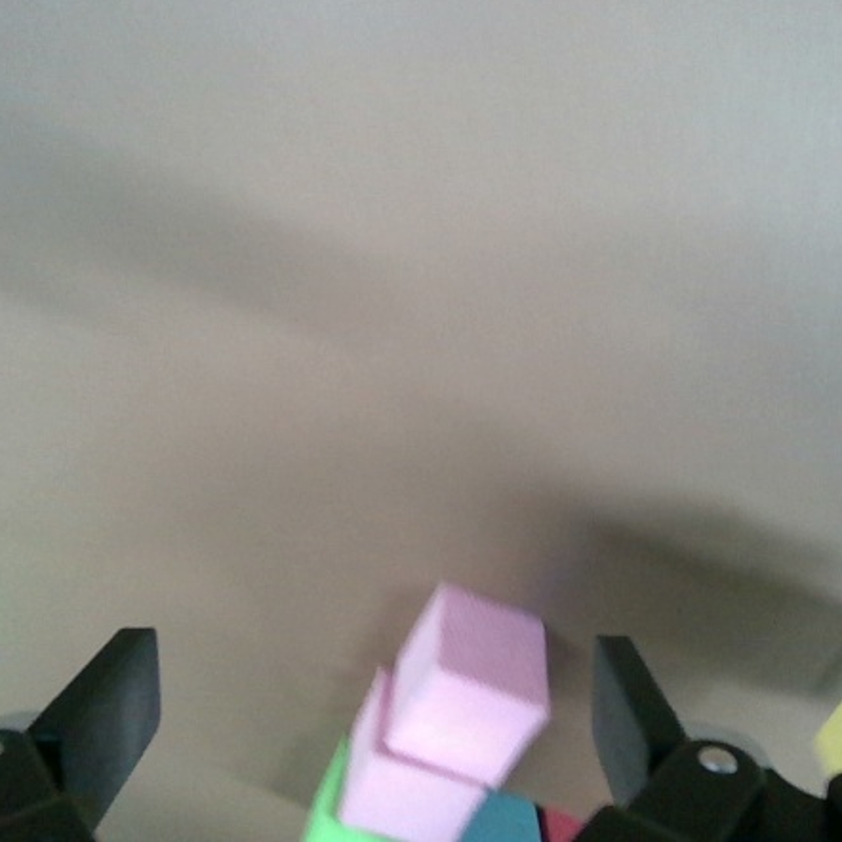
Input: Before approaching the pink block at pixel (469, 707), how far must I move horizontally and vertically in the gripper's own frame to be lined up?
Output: 3.2 cm right, 10.3 cm down
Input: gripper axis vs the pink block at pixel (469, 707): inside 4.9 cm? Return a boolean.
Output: false
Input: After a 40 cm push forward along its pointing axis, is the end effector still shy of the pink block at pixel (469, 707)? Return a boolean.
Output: false
